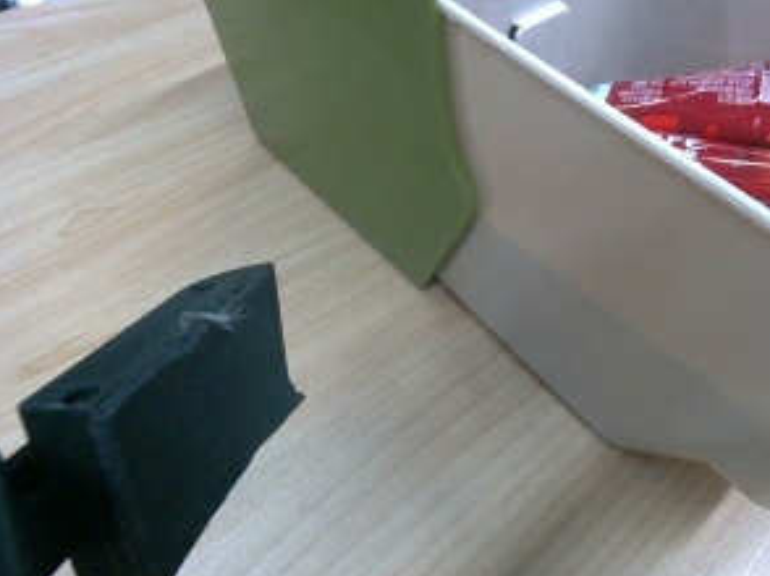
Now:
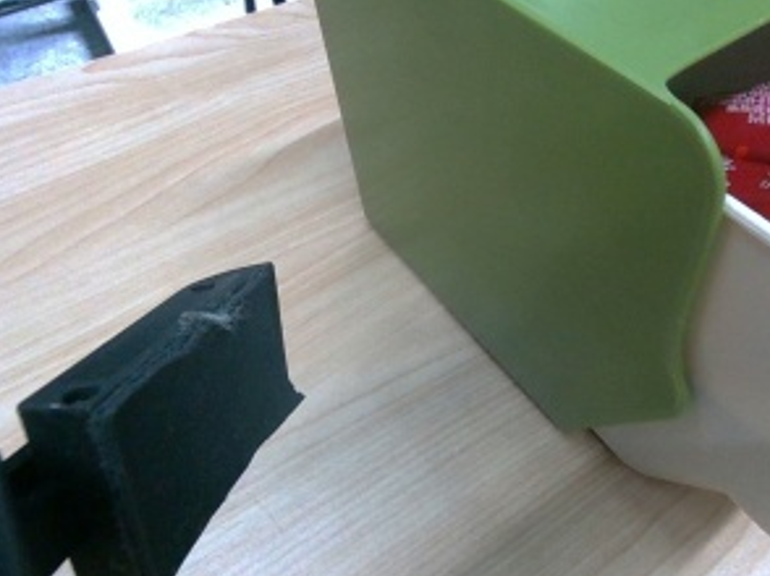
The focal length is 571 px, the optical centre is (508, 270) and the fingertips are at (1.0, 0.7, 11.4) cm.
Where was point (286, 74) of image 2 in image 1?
[185, 22]
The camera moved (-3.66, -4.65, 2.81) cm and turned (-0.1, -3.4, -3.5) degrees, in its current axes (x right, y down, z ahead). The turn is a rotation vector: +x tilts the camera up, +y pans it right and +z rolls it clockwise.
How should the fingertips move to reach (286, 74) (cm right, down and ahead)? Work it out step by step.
Same point in image 1: (185, 22)
Lens distortion: small
Corrected for the turn = (185, 22) rotated by (0.1, 3.4, 3.5) degrees = (243, 11)
Disparity in y = 11 - 74 = -63 px
Pixels from centre = 11 - 270 = -259 px
Depth = (focal length × move down - pixels from centre × move ahead) / disparity = (571 × (-4.65) - (-259) × 2.81) / (-63) = (-2655.15 - (-727.79)) / (-63) = -1927.36 / (-63) = 30.6 cm
Right of the camera = (x - centre x) × depth / focal length = (286 - 508) × 30.6 / 571 = -11.9 cm
Down from the camera = (y - centre y) × depth / focal length = (74 - 270) × 30.6 / 571 = -10.5 cm
From the fingertips = (right, down, depth) - fingertips = (-11.9, -10.5, 30.6) - (1.0, 0.7, 11.4) = (-12.9, -11.2, 19.2) cm
Between the fingers? no
